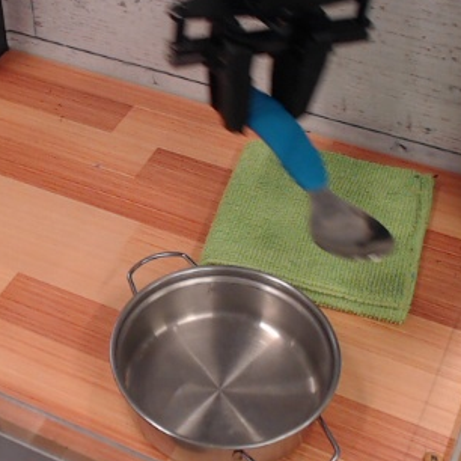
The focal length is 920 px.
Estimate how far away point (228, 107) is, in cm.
44.4
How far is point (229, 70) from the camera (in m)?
0.427
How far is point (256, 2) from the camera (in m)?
0.413
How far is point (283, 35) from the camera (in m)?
0.436
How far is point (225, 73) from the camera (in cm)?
42.9
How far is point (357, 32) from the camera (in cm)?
44.8
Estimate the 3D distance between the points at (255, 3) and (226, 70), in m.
0.033
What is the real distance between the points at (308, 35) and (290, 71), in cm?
2.5
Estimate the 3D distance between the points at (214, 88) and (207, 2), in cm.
5.5
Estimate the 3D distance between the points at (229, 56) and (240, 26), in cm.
1.5
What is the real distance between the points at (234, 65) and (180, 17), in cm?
3.5
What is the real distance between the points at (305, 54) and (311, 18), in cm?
1.7
